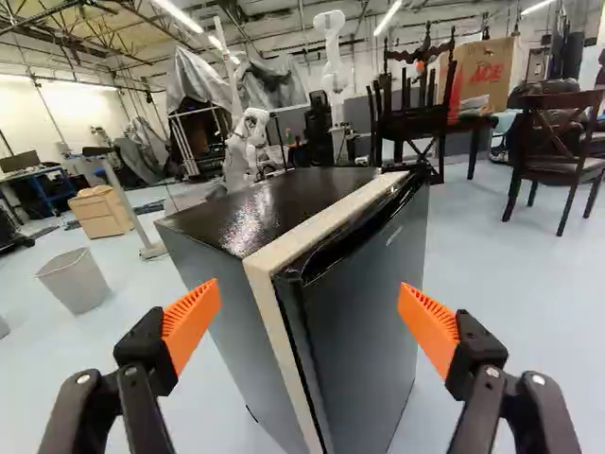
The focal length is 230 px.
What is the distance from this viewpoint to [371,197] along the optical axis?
0.392 metres

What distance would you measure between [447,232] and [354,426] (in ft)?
5.701

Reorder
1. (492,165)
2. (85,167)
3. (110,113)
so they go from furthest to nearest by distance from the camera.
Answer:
1. (110,113)
2. (85,167)
3. (492,165)

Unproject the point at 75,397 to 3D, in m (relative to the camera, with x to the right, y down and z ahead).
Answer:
(-0.096, 0.066, 0.087)

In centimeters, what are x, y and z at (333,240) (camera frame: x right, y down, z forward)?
(2.6, 0.7, 28.8)

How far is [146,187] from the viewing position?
6324mm

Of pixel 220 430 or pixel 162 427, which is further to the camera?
pixel 220 430

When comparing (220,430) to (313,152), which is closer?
(220,430)

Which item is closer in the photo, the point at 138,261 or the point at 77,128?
the point at 138,261

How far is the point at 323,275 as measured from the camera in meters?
0.255

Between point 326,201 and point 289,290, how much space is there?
213mm

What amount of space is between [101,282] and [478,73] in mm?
3623

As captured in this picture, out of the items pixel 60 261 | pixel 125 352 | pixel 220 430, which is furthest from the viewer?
pixel 60 261

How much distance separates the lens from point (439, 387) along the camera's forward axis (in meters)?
0.803

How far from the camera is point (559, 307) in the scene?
103.2 centimetres

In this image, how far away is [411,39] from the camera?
650.8cm

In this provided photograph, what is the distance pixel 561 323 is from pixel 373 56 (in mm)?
8149

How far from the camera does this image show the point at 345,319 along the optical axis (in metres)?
0.314

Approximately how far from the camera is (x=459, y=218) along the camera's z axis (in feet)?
6.468

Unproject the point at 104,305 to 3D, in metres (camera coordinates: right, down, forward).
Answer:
(-1.512, 0.512, 1.607)

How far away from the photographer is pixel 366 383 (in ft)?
1.397

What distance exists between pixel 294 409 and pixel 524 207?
8.313ft

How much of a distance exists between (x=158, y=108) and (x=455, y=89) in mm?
8702
